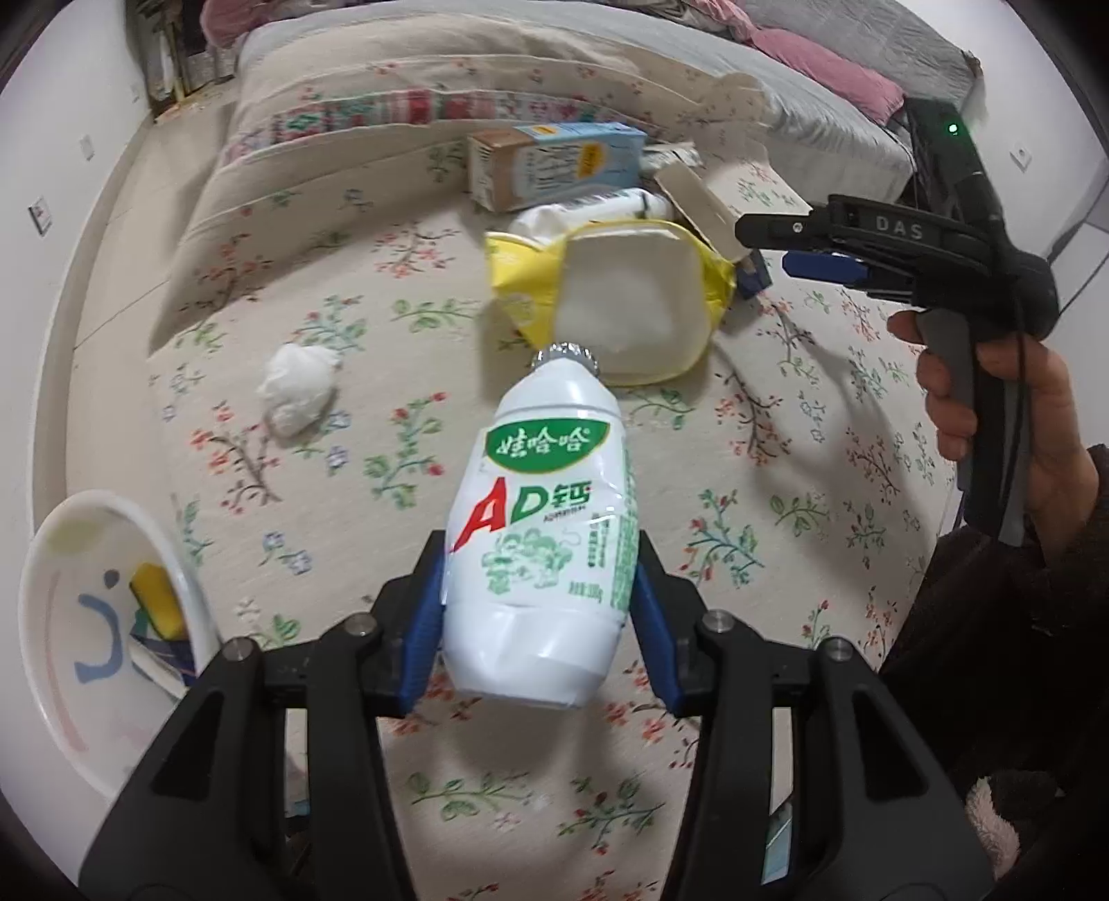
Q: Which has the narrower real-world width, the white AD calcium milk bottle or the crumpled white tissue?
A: The crumpled white tissue
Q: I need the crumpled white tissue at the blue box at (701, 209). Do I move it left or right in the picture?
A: Right
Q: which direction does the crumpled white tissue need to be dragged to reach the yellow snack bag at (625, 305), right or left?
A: Right
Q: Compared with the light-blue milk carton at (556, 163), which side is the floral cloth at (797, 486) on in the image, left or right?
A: Right
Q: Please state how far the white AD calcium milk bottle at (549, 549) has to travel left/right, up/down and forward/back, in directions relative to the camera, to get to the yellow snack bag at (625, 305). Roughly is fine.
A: 1 inch right / 3 inches up / 3 inches forward
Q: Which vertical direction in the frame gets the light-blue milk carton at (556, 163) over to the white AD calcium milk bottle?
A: Down
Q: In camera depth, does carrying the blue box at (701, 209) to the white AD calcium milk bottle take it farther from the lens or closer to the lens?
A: Closer
